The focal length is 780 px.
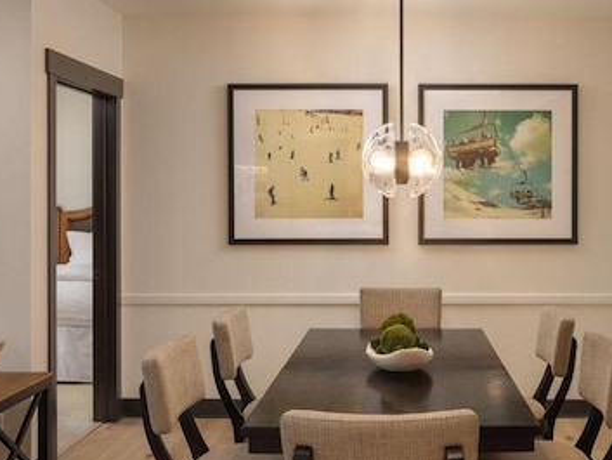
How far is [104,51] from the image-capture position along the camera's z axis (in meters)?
4.86

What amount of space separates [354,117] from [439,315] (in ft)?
4.83

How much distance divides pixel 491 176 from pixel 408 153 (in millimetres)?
1808

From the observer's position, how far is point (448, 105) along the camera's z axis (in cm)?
490

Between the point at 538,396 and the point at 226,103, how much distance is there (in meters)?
2.69

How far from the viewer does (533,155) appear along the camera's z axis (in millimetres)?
4859

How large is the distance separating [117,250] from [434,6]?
2.45m

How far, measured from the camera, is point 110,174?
502 centimetres

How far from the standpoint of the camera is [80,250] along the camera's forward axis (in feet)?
20.4

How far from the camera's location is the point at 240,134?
5015mm

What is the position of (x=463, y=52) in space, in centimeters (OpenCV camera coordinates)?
(100, -112, 491)

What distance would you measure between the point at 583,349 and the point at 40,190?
2.69 m

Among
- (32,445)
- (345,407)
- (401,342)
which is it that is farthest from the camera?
(32,445)

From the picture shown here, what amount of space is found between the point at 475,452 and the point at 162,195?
3.63 metres

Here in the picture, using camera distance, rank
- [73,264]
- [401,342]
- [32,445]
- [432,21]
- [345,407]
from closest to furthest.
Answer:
[345,407], [401,342], [32,445], [432,21], [73,264]

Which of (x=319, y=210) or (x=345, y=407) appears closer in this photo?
(x=345, y=407)

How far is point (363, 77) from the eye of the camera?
4.96m

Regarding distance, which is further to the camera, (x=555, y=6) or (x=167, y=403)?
(x=555, y=6)

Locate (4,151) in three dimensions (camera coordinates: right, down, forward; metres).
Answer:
(-1.43, -0.37, 3.94)

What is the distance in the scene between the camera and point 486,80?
4899mm

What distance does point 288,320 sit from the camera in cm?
502

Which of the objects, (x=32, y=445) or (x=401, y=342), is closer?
(x=401, y=342)

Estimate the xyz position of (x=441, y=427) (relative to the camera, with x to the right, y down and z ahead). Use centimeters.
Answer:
(31, 45, 175)
